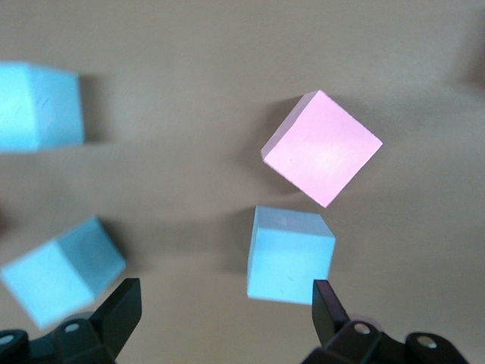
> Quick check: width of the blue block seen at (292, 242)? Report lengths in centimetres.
Just about 6.3 centimetres.
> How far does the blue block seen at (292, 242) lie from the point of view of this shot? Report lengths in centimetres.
Around 22.6 centimetres.
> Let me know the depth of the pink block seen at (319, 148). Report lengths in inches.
About 8.2 inches.
